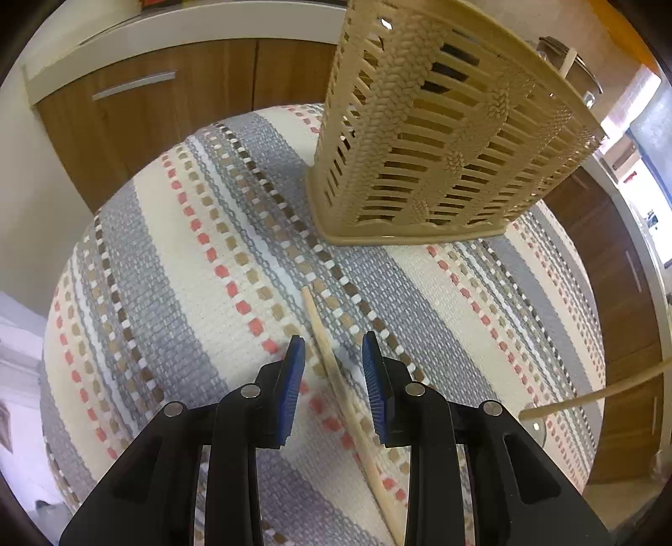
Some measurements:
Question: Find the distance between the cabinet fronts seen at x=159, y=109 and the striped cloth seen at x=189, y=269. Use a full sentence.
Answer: The estimated distance from the striped cloth seen at x=189, y=269 to the cabinet fronts seen at x=159, y=109 is 297 millimetres.

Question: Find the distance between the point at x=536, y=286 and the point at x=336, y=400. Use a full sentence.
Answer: The estimated distance from the point at x=336, y=400 to the point at x=536, y=286 is 209 millimetres.

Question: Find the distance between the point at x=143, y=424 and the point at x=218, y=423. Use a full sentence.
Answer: The estimated distance from the point at x=218, y=423 to the point at x=143, y=424 is 84 millimetres.

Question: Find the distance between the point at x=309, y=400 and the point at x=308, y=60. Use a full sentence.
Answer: The estimated distance from the point at x=308, y=60 to the point at x=309, y=400 is 348 millimetres.

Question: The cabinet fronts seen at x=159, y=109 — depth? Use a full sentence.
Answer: Looking through the camera, the cabinet fronts seen at x=159, y=109 is about 238 millimetres away.

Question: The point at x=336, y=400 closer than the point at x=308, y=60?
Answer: yes

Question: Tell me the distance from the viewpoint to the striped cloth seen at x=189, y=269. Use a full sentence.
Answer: The striped cloth seen at x=189, y=269 sits 133 millimetres from the camera.

